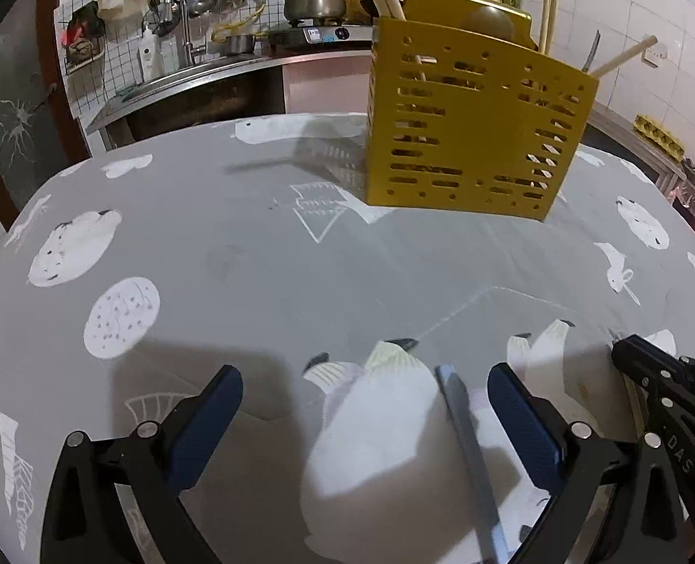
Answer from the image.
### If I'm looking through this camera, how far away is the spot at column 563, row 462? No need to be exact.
5 cm.

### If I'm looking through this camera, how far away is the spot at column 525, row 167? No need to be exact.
17 cm.

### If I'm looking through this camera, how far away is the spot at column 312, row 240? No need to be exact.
18 cm.

